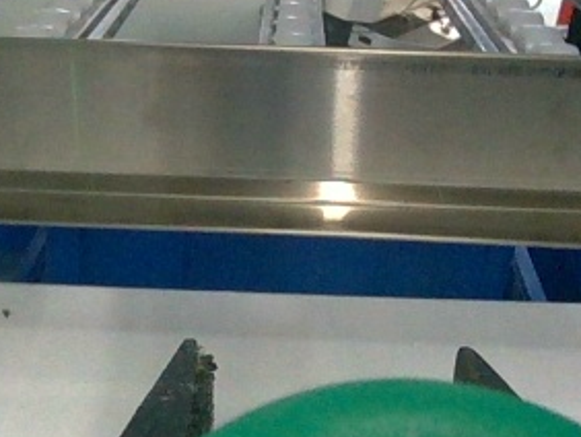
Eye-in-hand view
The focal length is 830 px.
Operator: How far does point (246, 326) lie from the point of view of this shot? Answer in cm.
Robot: About 46.7 centimeters
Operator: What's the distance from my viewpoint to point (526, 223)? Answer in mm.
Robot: About 420 millimeters
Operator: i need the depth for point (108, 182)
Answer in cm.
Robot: About 39.7 centimeters
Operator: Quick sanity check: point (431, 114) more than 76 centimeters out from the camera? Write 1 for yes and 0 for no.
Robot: 0
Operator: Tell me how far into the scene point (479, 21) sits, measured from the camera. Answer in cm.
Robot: About 60.5 centimeters
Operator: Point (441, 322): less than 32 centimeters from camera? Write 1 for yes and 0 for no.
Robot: 0
